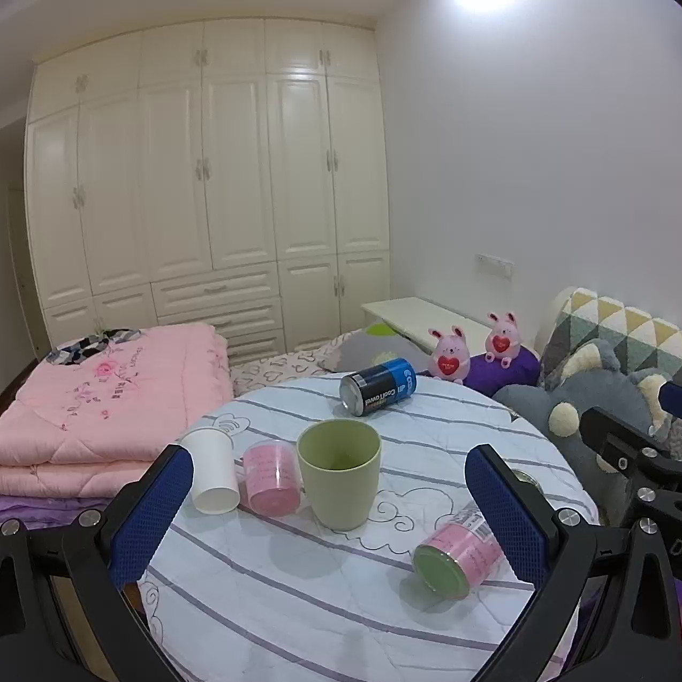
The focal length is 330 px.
### Does dragging the white paper cup seen at [212, 471] rightward take it away from the middle of the image?
no

### Which half of the picture would contain the white paper cup seen at [212, 471], right or left, after a flip that keeps the top and bottom edges where they are?
right

